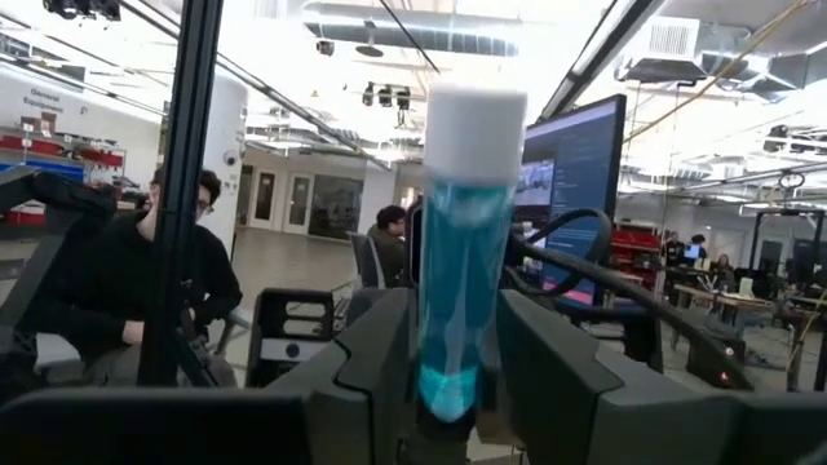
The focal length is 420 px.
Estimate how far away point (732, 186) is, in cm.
492.9
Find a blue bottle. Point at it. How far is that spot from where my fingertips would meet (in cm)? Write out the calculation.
Where the fingertips would meet: at (454, 305), depth ≈ 10.9 cm
Blue bottle: at (474, 133), depth ≈ 8.4 cm
Ahead = object depth - fingertip depth = 8.4 - 10.9 = -2.5 cm
Right of the fingertips ≈ 0.2 cm
Down from the fingertips ≈ -3.8 cm
Distance = √(ahead² + right² + down²) = √((-2.5)² + 0.2² + (-3.8)²) = 4.6 cm
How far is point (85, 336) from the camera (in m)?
1.207
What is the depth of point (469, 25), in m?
3.123
